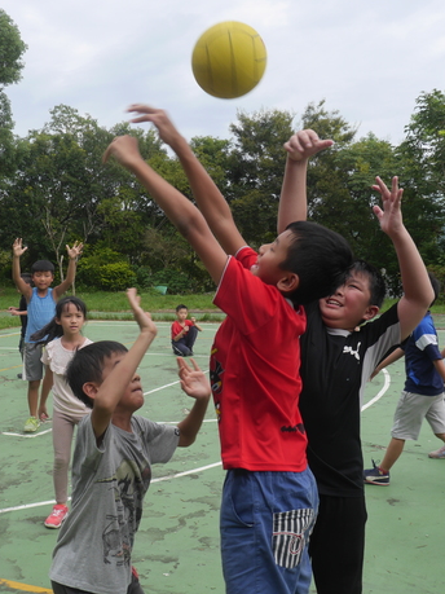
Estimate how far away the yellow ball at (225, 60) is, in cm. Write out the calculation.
Edge pixels: (229, 21), (229, 99)
Real size ≈ 30.9 cm
Apparent size = 99 - 21 = 78 px
Focal length ≈ 630 px
Depth = focal length · real size / apparent size = 630 · 30.9 / 78 = 249.6 cm
